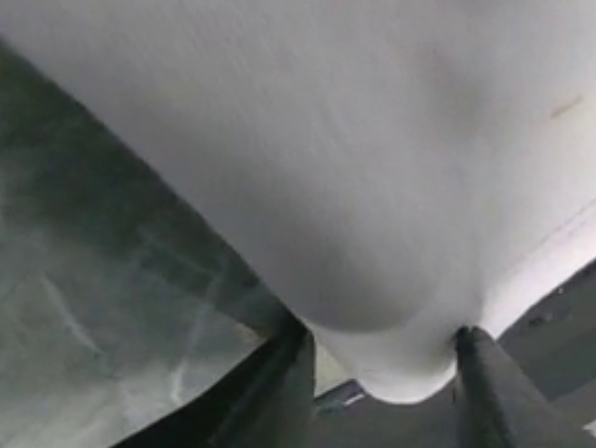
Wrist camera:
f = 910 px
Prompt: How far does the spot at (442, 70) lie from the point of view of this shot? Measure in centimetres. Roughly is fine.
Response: 10 cm

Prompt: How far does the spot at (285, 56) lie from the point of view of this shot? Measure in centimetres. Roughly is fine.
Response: 8 cm

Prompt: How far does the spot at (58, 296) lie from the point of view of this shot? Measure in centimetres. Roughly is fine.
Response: 12 cm

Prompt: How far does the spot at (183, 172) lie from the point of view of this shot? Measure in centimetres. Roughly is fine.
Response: 9 cm

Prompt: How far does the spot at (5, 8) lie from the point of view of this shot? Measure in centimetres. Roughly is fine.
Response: 7 cm

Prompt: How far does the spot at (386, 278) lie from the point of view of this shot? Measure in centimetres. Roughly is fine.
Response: 12 cm

